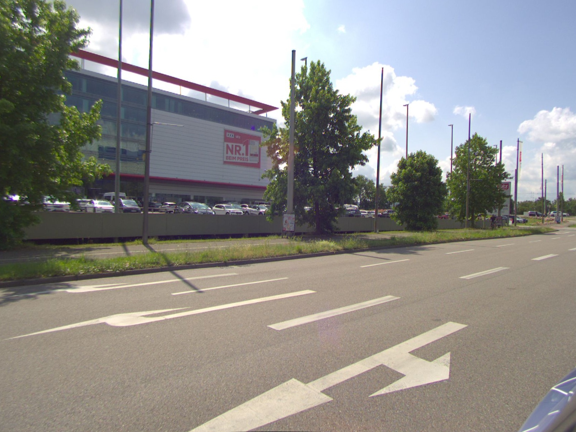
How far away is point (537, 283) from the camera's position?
26.4 feet

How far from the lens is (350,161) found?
2029cm

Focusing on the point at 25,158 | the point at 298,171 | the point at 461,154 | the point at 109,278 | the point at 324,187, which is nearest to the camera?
the point at 109,278

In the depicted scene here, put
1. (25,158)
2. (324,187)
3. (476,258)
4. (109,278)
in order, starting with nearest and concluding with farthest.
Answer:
1. (109,278)
2. (25,158)
3. (476,258)
4. (324,187)

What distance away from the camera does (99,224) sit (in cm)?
1848

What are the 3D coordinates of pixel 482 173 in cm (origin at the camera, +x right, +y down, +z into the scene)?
(2014, -427, 3773)

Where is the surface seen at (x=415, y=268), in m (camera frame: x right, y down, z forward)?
(3.61, 1.43, 10.28)

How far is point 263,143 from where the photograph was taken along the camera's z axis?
21157 mm

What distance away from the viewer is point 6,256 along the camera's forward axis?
10.2 meters

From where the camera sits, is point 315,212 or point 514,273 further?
point 315,212

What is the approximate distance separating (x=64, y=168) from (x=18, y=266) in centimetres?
642

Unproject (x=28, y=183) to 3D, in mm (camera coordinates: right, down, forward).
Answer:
(-9064, -1085, 12161)

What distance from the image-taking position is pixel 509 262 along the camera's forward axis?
1168 centimetres

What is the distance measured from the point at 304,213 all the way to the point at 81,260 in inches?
640

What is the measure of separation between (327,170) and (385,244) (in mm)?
6149

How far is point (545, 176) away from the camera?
194 feet

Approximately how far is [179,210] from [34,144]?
10909mm

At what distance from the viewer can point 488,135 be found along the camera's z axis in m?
39.6

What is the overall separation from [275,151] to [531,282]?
53.2 feet

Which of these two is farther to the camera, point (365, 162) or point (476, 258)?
point (365, 162)

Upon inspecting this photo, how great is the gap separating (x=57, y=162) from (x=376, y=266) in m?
12.2

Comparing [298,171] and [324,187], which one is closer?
[324,187]

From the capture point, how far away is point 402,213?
30934mm
